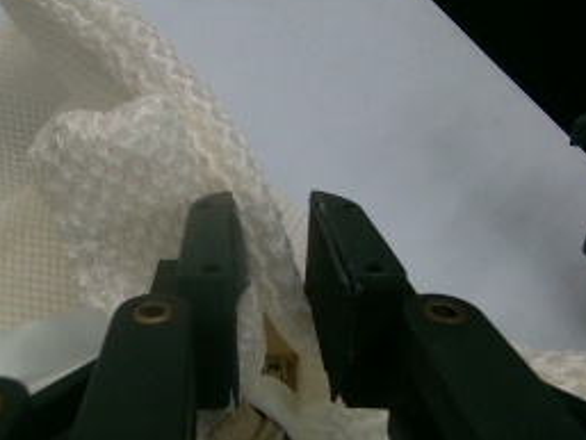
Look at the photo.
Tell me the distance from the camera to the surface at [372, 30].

About 43.0 cm from the camera.

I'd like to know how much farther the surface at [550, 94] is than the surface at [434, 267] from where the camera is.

About 21.5 cm further away.

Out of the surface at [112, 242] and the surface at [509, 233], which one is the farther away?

Farther: the surface at [509, 233]

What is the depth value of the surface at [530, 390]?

About 6.2 cm from the camera.

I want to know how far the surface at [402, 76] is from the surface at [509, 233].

roughly 14.8 cm

